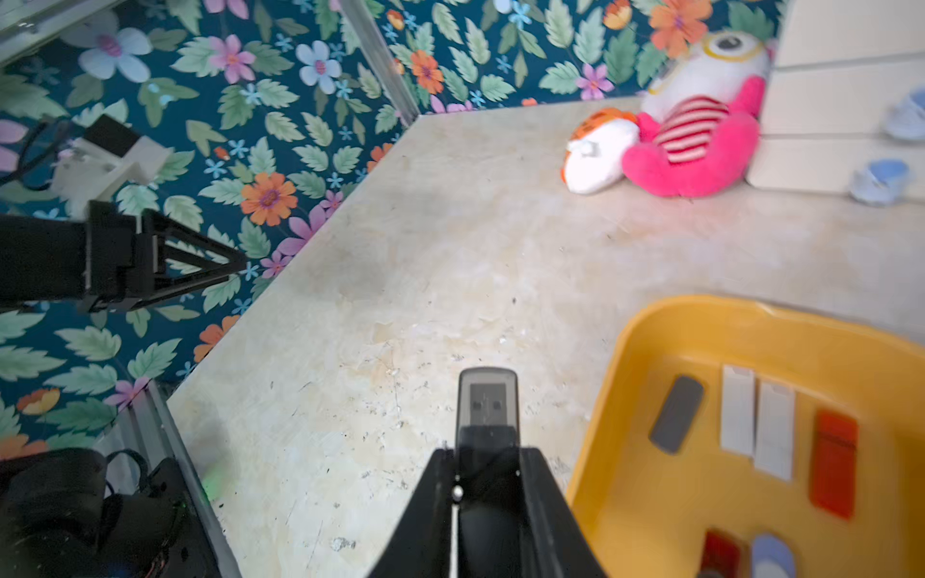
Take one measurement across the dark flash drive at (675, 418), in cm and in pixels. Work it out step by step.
True size ≈ 5.7 cm
Endpoints: (661, 449), (694, 379)
Size in the image = √((694 - 661)² + (449 - 379)²) = 77 px
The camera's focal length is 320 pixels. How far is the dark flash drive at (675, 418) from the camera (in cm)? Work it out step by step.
Distance from the camera = focal length × true size / size in the image = 320 × 5.7 / 77 = 23.7 cm
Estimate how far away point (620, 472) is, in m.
0.234
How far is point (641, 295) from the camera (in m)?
0.308
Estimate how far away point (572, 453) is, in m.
0.259
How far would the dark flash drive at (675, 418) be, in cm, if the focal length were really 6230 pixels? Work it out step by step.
Distance from the camera = focal length × true size / size in the image = 6230 × 5.7 / 77 = 461.2 cm
